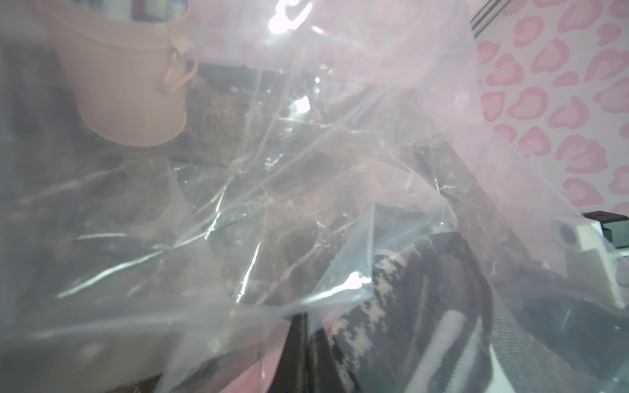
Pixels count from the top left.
the spot at pixel (62, 265) depth from viewpoint - 155 mm
the spot at pixel (165, 224) depth from viewpoint - 196 mm
the spot at pixel (493, 102) depth from viewpoint - 596 mm
